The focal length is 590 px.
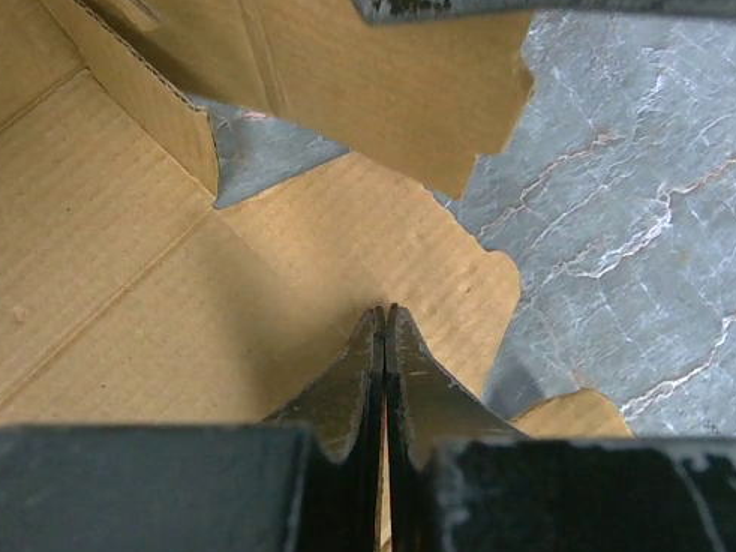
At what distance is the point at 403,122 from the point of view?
0.111 meters

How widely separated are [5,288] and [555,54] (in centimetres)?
16.2

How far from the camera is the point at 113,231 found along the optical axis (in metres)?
0.150

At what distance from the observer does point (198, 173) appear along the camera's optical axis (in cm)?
15.0

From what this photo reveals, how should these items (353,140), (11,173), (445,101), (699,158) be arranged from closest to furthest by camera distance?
(445,101)
(353,140)
(11,173)
(699,158)

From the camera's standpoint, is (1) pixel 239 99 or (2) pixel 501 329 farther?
(2) pixel 501 329

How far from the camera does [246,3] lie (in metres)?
0.102

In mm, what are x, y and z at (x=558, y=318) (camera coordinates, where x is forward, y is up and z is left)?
(163, -12, -54)

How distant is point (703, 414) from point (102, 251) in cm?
17.1

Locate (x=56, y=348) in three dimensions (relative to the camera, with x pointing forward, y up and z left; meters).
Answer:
(0.146, -0.017, 0.075)

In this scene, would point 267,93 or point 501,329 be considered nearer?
point 267,93

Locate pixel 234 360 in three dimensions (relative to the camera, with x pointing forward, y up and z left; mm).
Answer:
(150, -21, 33)

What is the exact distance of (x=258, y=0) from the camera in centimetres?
9.9

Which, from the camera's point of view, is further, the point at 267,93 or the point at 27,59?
the point at 27,59

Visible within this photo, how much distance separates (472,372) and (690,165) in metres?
0.094

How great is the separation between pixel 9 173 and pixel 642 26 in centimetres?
18.6

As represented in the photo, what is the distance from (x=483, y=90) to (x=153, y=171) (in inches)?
3.76

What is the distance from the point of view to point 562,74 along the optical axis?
0.171 meters

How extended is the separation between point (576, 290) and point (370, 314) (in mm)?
62

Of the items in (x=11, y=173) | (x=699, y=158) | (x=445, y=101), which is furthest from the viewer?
(x=699, y=158)

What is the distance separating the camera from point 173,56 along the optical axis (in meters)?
0.132

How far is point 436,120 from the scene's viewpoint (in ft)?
0.346

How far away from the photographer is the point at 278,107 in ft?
0.431
